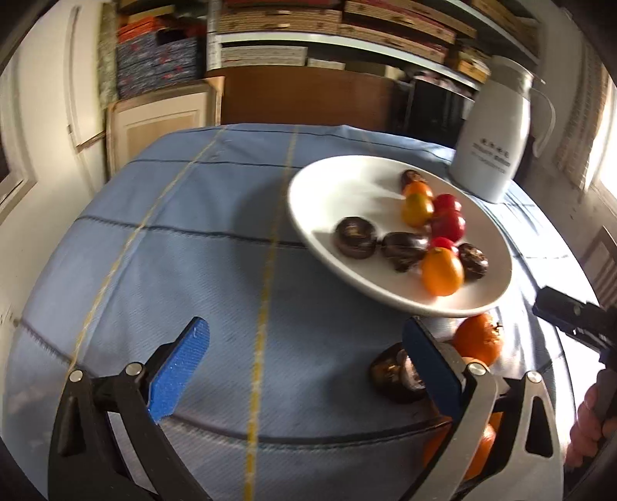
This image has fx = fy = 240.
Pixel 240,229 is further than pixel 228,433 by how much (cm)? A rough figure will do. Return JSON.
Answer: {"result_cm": 12}
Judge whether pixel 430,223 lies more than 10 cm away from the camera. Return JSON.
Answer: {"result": true}
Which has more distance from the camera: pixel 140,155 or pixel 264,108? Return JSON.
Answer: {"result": "pixel 264,108"}
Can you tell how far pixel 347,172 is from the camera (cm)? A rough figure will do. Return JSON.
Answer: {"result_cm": 30}
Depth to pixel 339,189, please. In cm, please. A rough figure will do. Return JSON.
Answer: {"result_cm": 28}
